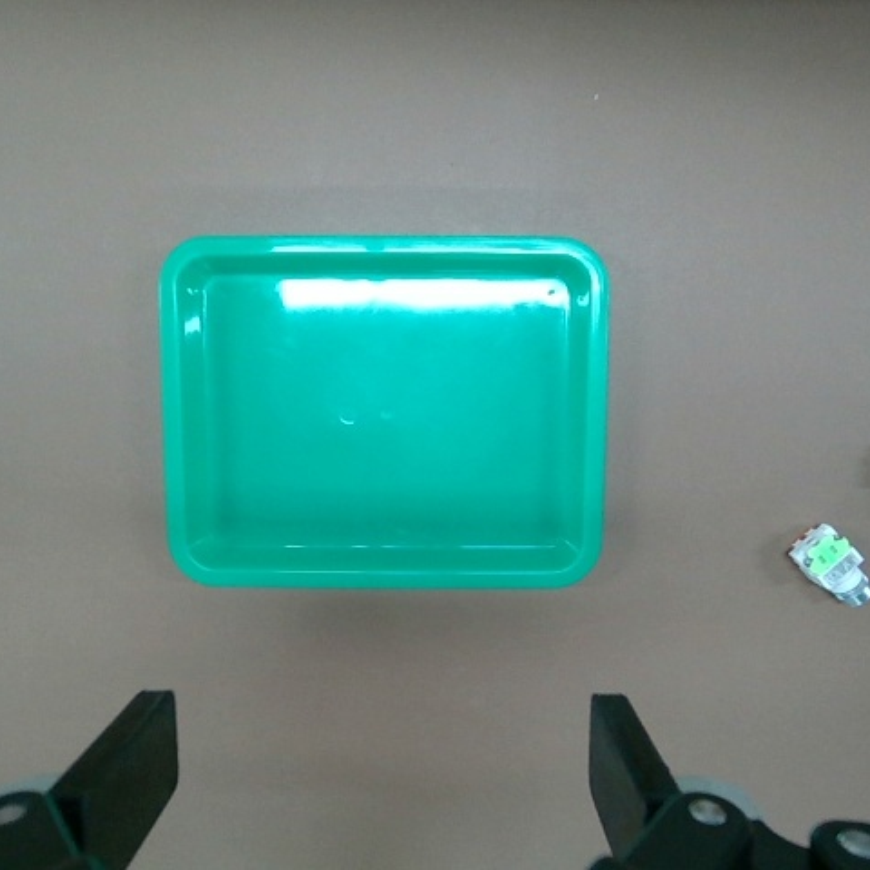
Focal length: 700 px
Q: For alignment with the tray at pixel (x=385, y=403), is a rightward move of the end effector required? Return a boolean.
A: false
Q: Tool tip moves 20 centimetres along its heading. Still short of the tray afterwards? Return a boolean.
A: true
Q: In the picture from the camera on the wrist, what's the up/down difference between the tray and the gripper's direction line? Answer in a sentence.
A: Offset is 5.9 centimetres up.
